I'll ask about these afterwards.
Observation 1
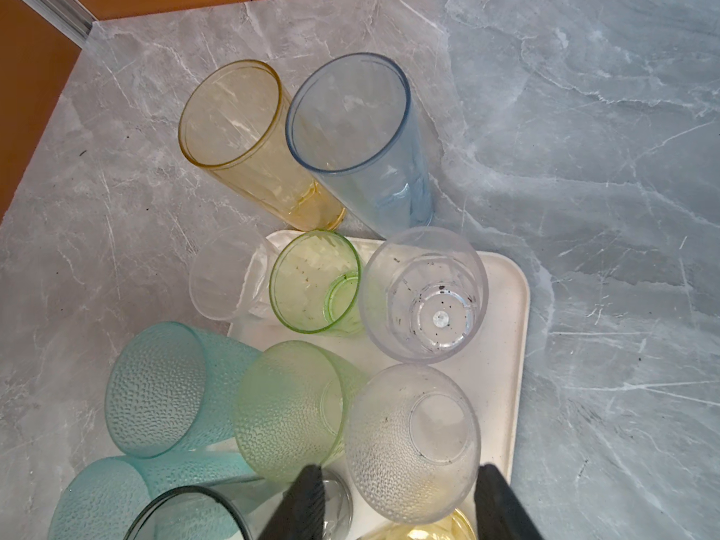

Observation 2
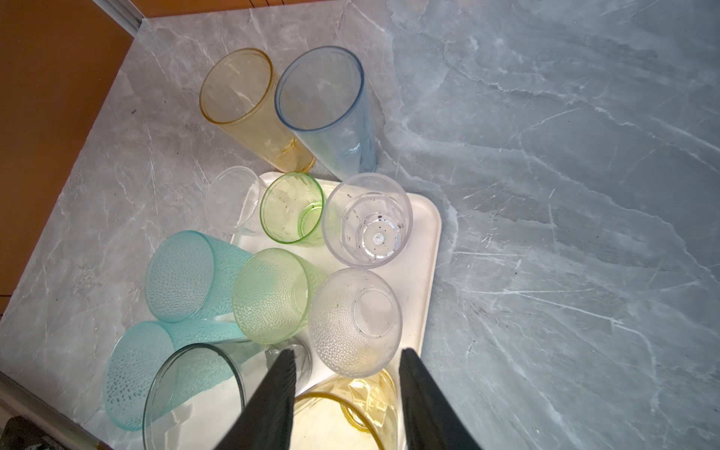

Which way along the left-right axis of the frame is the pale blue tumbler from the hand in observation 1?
left
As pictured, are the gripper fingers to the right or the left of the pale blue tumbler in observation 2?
right
